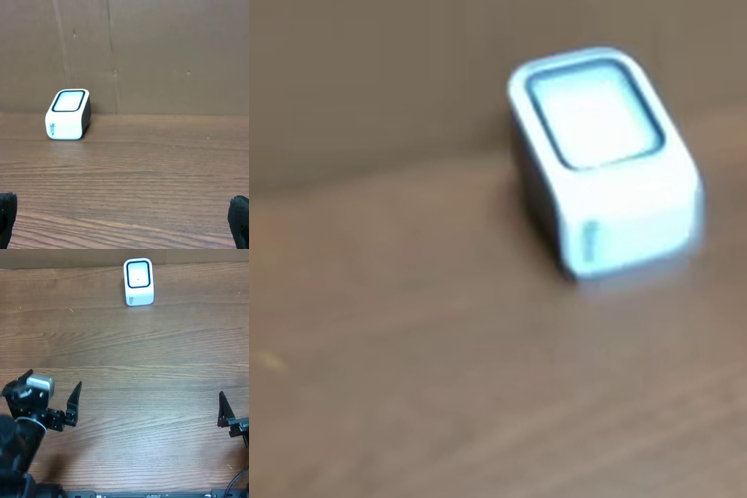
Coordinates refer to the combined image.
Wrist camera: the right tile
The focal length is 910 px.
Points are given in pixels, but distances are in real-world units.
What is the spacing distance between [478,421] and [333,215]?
0.214 metres

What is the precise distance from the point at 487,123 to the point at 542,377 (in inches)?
9.65

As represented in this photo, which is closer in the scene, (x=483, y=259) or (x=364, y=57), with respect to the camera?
(x=483, y=259)

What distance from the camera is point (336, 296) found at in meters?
0.567

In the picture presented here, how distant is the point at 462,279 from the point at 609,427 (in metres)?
0.146

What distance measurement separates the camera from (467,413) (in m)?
0.490

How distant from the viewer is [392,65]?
2.092 ft

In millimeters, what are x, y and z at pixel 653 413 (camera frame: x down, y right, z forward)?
(89, 83, 486)

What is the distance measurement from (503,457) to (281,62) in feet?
1.036

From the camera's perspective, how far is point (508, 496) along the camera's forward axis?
0.447 meters

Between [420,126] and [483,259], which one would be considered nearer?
[483,259]

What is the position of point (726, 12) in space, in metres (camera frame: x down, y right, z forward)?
(-0.172, 0.166, 0.682)

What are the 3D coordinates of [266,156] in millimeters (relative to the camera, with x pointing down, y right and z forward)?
(-66, -168, 657)

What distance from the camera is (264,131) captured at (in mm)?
645

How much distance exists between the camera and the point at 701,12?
26.64 inches

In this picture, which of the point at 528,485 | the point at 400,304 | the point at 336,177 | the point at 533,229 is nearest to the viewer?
the point at 528,485

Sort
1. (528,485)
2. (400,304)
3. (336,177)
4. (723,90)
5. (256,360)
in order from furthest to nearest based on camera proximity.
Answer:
(723,90)
(336,177)
(400,304)
(256,360)
(528,485)

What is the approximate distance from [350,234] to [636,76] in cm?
21.5

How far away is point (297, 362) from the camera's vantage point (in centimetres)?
52.4

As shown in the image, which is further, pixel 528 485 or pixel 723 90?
pixel 723 90

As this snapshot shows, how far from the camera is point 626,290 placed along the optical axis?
562mm

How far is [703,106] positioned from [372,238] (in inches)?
11.35

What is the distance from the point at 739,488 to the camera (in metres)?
0.447
